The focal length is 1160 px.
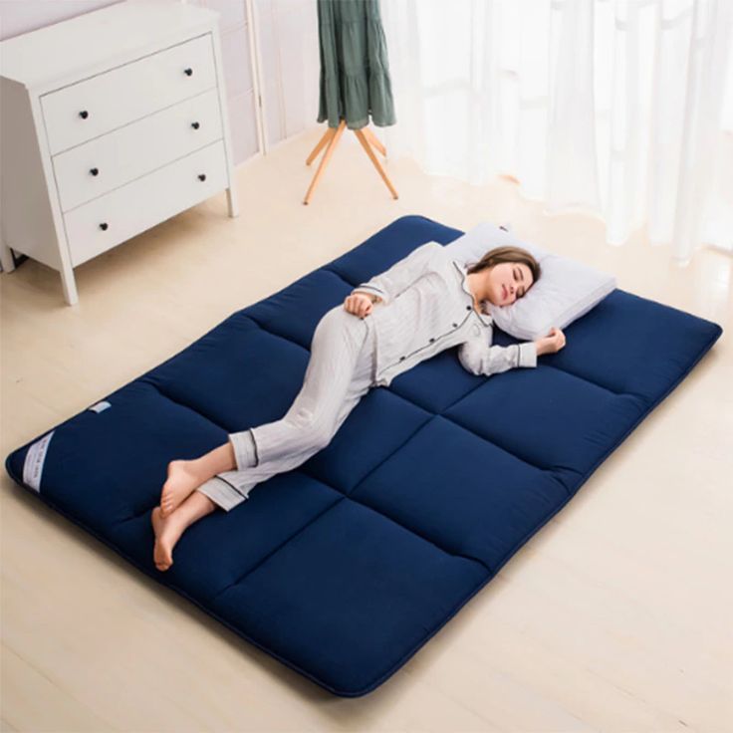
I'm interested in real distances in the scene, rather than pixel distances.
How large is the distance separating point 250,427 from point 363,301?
1.44 ft

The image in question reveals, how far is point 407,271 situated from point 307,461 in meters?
0.66

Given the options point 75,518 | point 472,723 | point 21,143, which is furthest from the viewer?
point 21,143

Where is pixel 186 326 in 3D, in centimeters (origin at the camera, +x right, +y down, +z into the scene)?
(-55, -12, 355)

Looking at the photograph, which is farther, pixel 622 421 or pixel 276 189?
pixel 276 189

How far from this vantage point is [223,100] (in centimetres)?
386

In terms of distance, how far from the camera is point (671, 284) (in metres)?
3.69

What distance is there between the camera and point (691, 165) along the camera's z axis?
3605 mm

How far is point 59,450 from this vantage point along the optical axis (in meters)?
2.92

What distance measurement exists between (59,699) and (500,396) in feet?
4.38

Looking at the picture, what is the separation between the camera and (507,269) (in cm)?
326

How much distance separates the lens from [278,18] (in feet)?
14.3

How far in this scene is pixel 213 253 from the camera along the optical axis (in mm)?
3926

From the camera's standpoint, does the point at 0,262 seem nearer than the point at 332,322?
No

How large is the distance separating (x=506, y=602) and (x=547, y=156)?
6.13ft

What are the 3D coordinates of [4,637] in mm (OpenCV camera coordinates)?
(-791, 593, 2537)

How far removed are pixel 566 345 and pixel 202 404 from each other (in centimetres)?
102

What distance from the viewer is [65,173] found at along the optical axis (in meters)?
3.43

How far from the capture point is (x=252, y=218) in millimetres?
4133

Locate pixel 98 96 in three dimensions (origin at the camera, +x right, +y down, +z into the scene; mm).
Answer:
(-793, -799, 3430)

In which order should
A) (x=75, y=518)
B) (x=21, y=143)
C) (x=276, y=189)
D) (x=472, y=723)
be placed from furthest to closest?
(x=276, y=189) > (x=21, y=143) > (x=75, y=518) > (x=472, y=723)

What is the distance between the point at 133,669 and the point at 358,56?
7.70 feet
